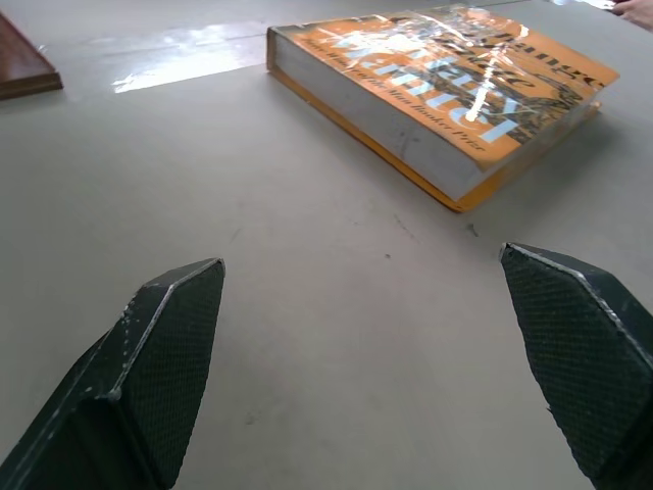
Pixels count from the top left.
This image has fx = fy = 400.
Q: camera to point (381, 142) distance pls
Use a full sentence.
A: Point (381, 142) is at a depth of 22.1 cm.
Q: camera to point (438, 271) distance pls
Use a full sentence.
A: Point (438, 271) is at a depth of 17.6 cm.
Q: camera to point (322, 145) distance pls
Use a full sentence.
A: Point (322, 145) is at a depth of 22.6 cm.
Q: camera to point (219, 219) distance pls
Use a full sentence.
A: Point (219, 219) is at a depth of 17.0 cm.
